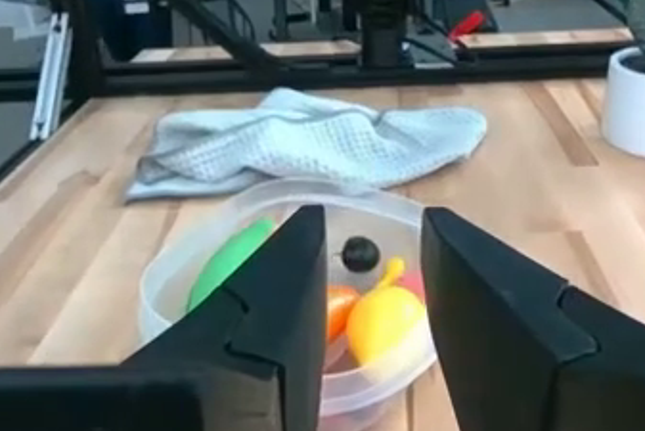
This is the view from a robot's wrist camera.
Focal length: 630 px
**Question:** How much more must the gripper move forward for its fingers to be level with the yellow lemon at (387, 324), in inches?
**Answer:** 6.5 in.

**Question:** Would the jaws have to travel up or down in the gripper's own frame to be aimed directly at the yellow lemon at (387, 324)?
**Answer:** Down.

